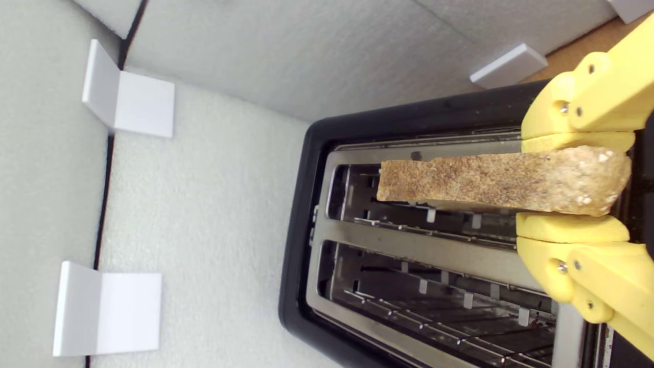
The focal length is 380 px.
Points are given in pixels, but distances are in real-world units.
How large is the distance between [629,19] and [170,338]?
604mm

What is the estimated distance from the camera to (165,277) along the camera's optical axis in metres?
0.413

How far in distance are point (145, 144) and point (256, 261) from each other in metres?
0.193

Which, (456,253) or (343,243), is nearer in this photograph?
(456,253)

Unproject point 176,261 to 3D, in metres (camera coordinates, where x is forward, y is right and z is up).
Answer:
(0.425, -0.155, -0.079)

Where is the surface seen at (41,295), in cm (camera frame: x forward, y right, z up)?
(30.1, -21.7, -8.2)

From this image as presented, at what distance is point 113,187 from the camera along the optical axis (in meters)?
0.421

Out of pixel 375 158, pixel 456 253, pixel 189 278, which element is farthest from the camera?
pixel 189 278

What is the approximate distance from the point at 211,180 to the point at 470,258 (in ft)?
1.091

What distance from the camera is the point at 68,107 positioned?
37.0 centimetres

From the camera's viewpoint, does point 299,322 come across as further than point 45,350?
Yes

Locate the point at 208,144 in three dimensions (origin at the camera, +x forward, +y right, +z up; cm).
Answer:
(50.3, -14.2, 6.1)

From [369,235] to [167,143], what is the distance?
0.284 metres

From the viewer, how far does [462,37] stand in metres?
0.455

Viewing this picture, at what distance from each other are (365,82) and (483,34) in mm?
154

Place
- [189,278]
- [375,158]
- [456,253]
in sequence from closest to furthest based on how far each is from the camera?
1. [456,253]
2. [375,158]
3. [189,278]

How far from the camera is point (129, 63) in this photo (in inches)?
18.77

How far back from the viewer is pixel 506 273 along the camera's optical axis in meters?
0.245

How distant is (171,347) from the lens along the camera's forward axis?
39.2cm

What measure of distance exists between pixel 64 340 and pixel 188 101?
315mm

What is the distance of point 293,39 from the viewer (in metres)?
0.446

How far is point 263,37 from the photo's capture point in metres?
0.443
